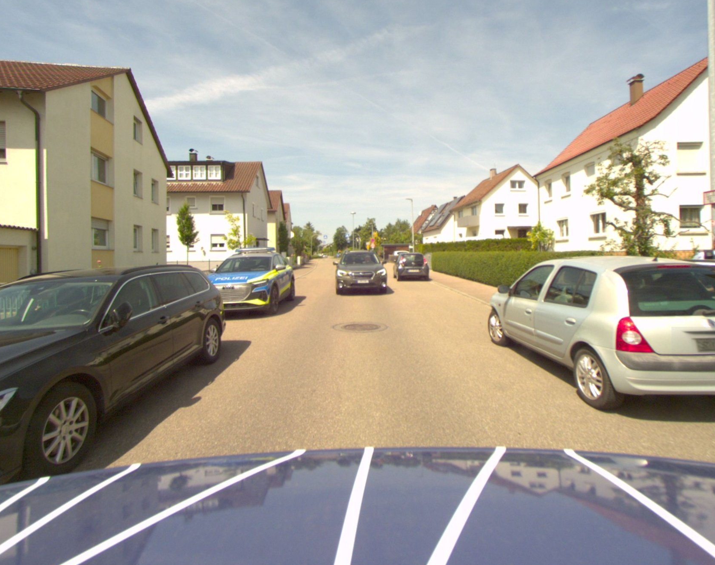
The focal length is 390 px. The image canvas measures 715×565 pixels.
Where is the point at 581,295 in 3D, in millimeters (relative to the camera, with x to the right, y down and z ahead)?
(2322, 126, 3959)

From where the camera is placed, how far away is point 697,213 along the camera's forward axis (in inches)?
703

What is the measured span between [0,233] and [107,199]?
583 centimetres

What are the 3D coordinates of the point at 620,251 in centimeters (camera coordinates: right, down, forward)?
(604, -73, 869)

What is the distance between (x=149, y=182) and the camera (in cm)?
2066

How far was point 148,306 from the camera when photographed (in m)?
4.49

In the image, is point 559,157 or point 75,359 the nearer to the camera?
point 75,359

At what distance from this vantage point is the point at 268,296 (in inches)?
377

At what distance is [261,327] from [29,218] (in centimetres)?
920

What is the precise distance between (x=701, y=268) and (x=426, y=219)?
218 feet

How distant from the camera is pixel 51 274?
1288 cm

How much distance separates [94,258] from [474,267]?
15619mm

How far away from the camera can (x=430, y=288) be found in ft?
53.9

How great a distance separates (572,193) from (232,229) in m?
22.4

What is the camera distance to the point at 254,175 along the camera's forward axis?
32.0m

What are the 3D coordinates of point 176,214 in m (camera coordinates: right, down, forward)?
(-13.94, -5.29, 30.27)

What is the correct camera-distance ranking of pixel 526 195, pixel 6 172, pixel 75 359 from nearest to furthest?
pixel 75 359
pixel 6 172
pixel 526 195

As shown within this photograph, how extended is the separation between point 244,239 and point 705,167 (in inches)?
1122

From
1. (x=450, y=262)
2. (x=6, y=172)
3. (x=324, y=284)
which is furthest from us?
(x=450, y=262)

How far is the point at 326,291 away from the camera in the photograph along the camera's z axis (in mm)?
16555

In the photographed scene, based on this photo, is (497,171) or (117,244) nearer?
(117,244)

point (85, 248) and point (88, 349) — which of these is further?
point (85, 248)

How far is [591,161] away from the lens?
2115cm
